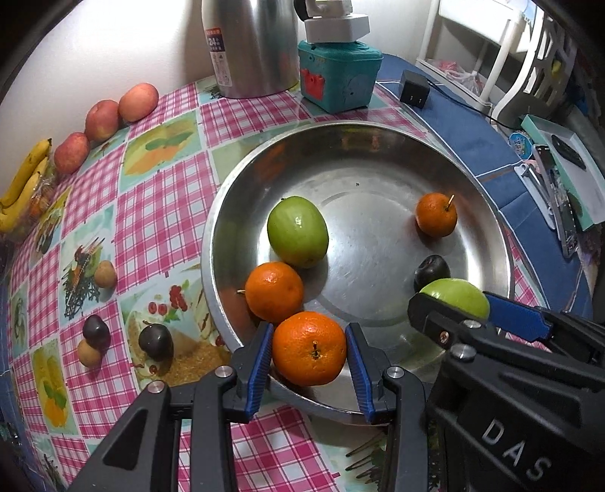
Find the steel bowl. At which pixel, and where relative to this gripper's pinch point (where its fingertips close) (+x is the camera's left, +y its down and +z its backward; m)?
(492,212), offset (-0.156, -0.080, -0.015)

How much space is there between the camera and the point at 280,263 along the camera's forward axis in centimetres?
13.5

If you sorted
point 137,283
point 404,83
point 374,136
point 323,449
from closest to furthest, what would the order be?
point 323,449
point 137,283
point 374,136
point 404,83

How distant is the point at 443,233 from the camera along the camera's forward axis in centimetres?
15.4

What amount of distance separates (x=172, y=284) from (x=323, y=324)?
0.12 metres

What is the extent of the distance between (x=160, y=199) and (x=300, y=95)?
0.22m

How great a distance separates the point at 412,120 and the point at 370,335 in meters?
0.27

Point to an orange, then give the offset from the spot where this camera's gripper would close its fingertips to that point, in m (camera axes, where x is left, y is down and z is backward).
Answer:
(309, 348), offset (-0.002, 0.002, 0.032)

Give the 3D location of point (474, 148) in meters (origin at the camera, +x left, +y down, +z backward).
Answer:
(-0.225, -0.158, -0.221)

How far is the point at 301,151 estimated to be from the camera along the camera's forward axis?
17.8cm

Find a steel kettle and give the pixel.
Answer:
[250, 45]

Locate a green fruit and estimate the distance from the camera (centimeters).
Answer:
(298,232), 13.4 centimeters

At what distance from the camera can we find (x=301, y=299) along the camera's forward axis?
136 mm

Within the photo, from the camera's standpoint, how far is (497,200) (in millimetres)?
191

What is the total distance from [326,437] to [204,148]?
0.916 ft

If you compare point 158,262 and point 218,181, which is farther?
point 218,181

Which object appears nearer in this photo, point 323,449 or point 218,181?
point 323,449

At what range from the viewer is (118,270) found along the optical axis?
161 millimetres

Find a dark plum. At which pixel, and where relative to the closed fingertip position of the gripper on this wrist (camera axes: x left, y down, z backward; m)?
[431, 271], offset (-0.084, -0.032, -0.009)

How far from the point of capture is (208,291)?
0.408 feet

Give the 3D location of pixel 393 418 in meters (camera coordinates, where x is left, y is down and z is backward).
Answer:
(-0.029, 0.050, -0.061)

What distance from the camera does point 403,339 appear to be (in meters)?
0.14
